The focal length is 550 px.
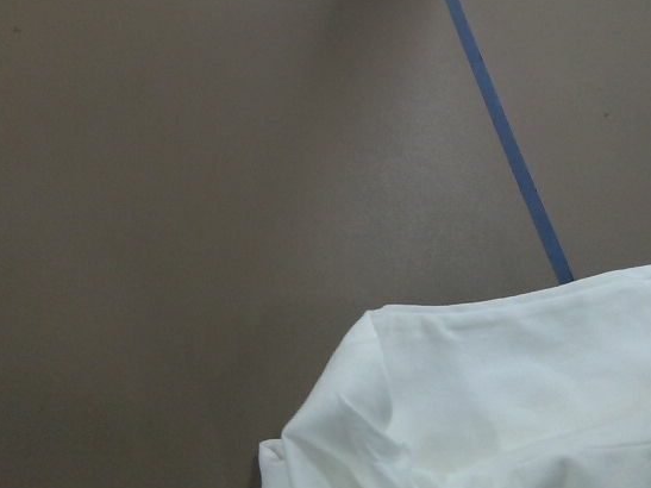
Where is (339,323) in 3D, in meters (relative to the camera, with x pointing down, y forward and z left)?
(0.039, 0.273, -0.007)

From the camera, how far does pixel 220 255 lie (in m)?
0.281

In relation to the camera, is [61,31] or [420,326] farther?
[61,31]

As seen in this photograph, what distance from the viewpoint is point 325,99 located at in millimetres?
333

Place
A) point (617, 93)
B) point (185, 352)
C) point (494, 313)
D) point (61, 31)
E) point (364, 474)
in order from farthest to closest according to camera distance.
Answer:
point (617, 93) → point (61, 31) → point (494, 313) → point (185, 352) → point (364, 474)

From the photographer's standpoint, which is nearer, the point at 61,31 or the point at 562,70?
the point at 61,31

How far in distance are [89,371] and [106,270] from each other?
49 mm

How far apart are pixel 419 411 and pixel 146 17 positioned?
282 millimetres

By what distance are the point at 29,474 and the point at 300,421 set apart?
113 millimetres

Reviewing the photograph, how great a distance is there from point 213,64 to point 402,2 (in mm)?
139

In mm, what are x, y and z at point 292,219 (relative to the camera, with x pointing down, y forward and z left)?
(-13, 295, 18)

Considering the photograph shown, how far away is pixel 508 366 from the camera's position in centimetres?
27.0

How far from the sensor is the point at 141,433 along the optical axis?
0.241 metres

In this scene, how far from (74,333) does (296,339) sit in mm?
102

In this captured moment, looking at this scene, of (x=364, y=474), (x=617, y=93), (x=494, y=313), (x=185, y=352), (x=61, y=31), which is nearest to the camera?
(x=364, y=474)

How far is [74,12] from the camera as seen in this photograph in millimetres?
340

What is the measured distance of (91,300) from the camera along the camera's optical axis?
264 mm

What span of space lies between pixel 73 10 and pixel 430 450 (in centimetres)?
32.3

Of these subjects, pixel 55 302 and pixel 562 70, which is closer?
pixel 55 302

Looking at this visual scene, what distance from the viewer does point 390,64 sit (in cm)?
35.2

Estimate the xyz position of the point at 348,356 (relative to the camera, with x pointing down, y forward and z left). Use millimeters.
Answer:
(52, 258, -11)

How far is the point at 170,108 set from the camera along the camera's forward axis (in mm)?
316

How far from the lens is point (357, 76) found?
34.4 centimetres
